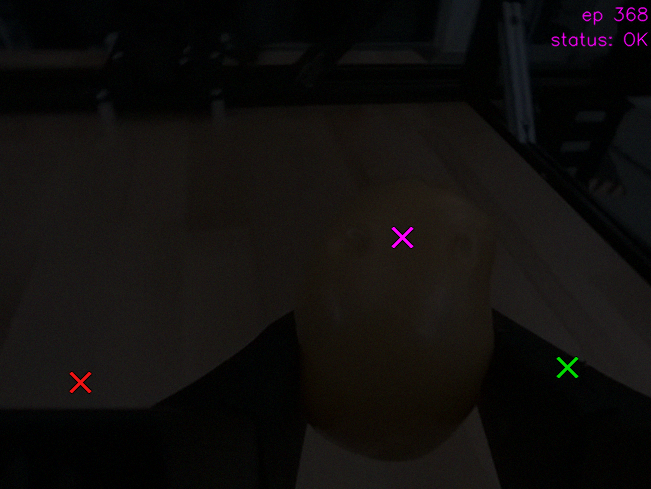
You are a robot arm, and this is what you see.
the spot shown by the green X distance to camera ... 7.0 centimeters
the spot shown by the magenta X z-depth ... 7.5 centimeters
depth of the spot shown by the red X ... 23.4 centimeters
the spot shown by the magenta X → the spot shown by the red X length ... 22.5 centimeters
